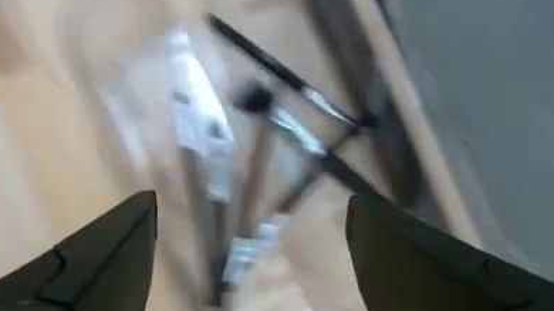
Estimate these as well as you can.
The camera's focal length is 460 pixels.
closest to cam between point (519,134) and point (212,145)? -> point (212,145)
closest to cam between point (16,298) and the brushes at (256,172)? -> point (16,298)
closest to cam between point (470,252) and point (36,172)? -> point (470,252)
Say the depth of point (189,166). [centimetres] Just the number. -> 30.6
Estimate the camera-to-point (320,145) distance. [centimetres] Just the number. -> 33.0
